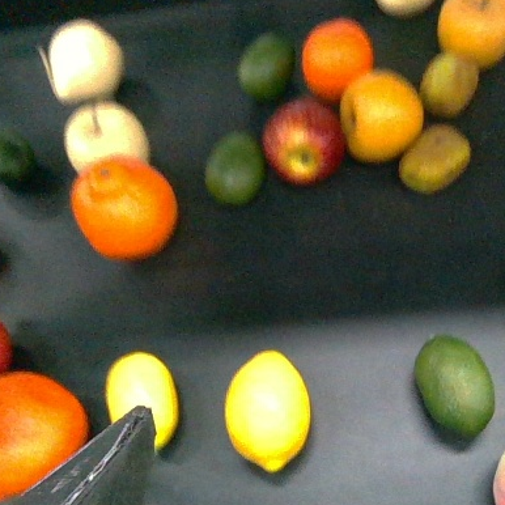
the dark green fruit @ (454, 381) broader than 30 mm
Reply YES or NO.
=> YES
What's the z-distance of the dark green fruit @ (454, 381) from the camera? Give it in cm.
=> ~39.4 cm
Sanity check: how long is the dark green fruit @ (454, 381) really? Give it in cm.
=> ~8.4 cm
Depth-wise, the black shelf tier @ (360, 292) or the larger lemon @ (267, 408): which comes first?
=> the larger lemon
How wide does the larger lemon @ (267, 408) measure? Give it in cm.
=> ~7.5 cm
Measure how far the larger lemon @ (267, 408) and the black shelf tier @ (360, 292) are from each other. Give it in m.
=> ~0.155 m
